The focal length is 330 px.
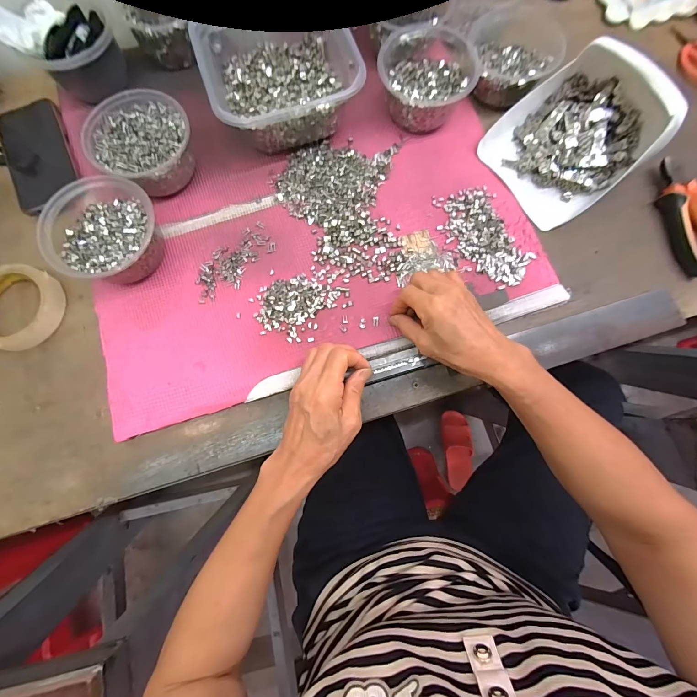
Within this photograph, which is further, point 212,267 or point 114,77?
point 114,77

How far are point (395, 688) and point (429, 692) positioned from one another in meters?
0.025

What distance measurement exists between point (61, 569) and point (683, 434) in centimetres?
107.1

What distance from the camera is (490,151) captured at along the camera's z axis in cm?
42.1

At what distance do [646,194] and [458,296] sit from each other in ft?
1.117

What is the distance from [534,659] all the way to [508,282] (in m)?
0.336

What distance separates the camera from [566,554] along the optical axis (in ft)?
1.466

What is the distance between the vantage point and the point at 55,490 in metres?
0.346

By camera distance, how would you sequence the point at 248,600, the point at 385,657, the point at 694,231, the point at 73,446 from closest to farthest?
the point at 385,657
the point at 248,600
the point at 73,446
the point at 694,231

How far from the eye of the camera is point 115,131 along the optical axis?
0.382 meters

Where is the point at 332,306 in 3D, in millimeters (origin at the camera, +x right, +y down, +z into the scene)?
(-18, -49, 381)

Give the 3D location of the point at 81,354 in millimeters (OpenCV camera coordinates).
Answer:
(-310, 7, 383)

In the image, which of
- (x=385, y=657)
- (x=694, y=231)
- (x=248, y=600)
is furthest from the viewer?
(x=694, y=231)

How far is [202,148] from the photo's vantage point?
0.433 m

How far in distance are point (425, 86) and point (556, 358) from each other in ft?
1.232

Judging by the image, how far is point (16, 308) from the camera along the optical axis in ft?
1.311

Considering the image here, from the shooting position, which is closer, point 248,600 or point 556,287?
point 248,600

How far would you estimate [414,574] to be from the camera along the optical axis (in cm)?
37.0

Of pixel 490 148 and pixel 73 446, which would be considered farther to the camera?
pixel 490 148

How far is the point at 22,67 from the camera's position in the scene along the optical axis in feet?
1.510

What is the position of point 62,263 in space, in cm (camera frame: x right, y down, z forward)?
(-29.5, -8.7, 33.9)

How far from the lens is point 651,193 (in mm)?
423

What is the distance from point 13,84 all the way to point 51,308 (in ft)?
1.178
